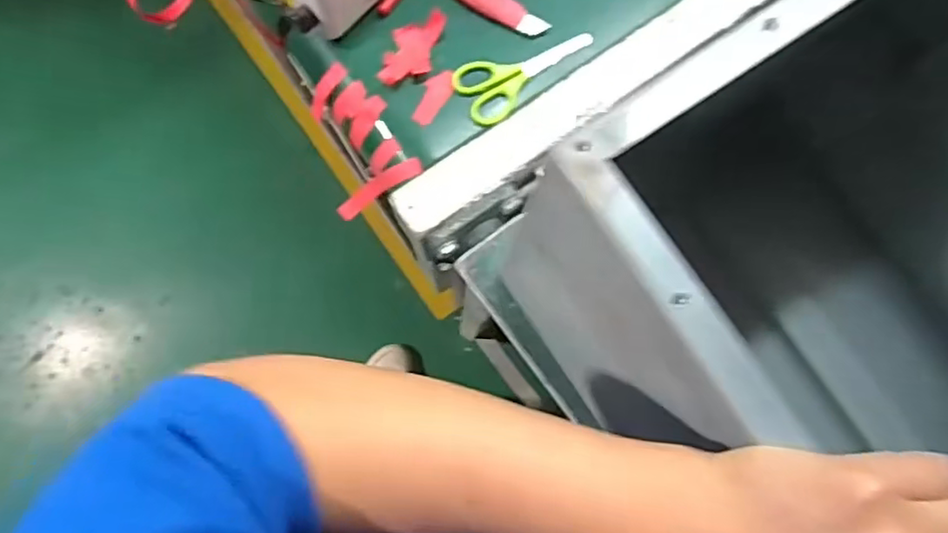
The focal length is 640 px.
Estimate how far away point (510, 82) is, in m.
0.58
